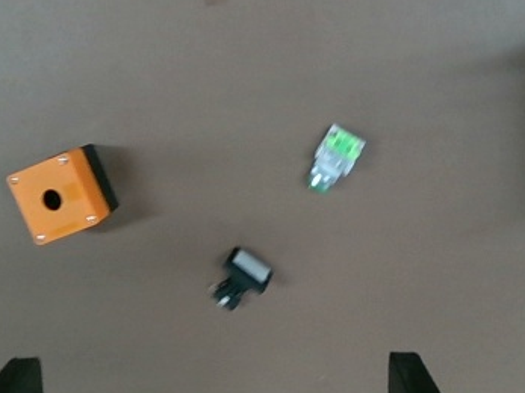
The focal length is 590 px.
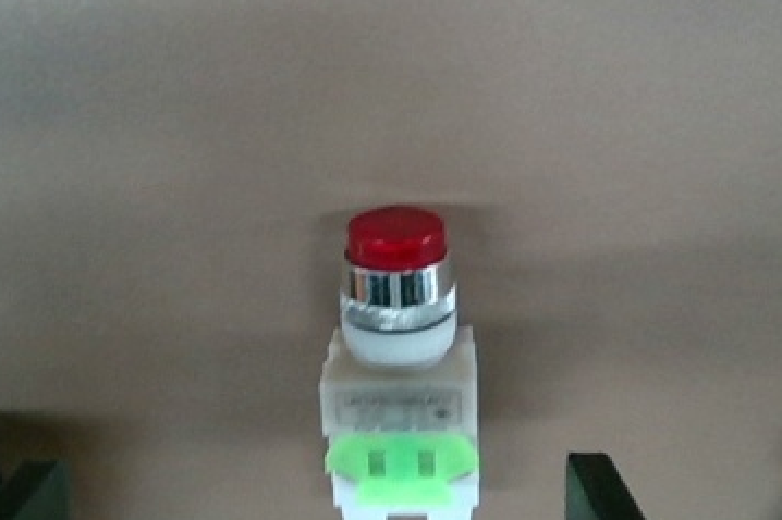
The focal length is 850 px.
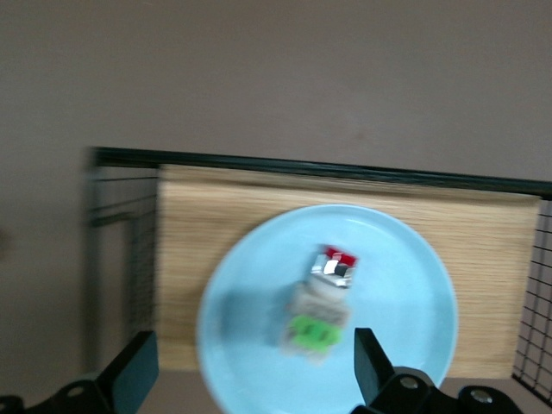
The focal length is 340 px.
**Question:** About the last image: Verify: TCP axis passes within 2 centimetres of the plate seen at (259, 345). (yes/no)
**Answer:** No

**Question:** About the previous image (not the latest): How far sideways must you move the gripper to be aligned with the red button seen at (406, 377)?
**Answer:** The off-center distance of the red button seen at (406, 377) from the gripper centerline is 1.8 centimetres to the right.

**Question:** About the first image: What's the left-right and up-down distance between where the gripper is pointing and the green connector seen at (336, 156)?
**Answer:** For the TCP to aim directly at the green connector seen at (336, 156), the required in-plane correction is 8.9 centimetres to the right and 1.6 centimetres up.

